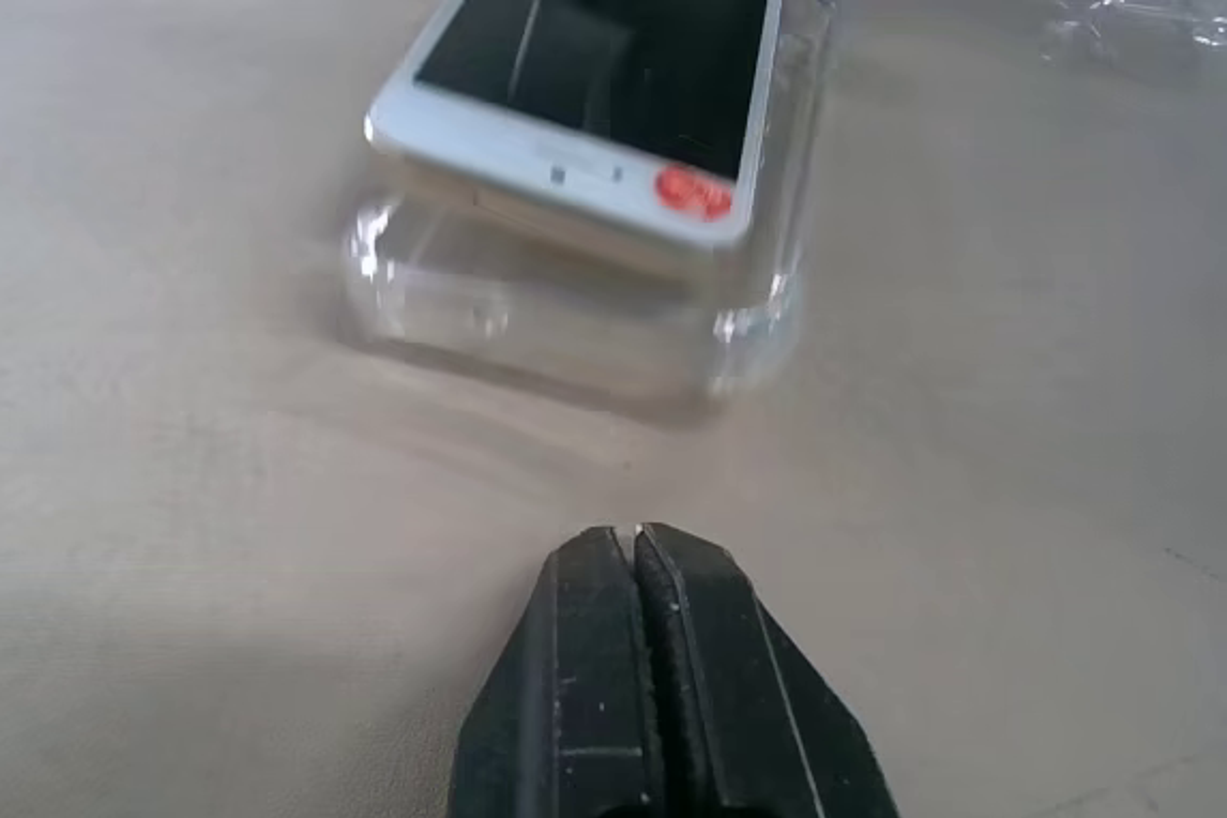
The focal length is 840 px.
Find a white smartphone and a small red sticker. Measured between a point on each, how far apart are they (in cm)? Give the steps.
White smartphone: pixel (592, 123), depth: about 11.4 cm
Small red sticker: pixel (682, 187), depth: about 10.9 cm
Difference in the image plane: about 1.6 cm
Depth difference = 11.4 - 10.9 = 0.5 cm
Straight-line distance = sqrt(difference in the image plane^2 + depth difference^2) = sqrt(1.6^2 + 0.5^2) = 1.7 cm
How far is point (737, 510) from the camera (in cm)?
11.3
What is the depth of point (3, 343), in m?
0.11
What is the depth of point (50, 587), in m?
0.10
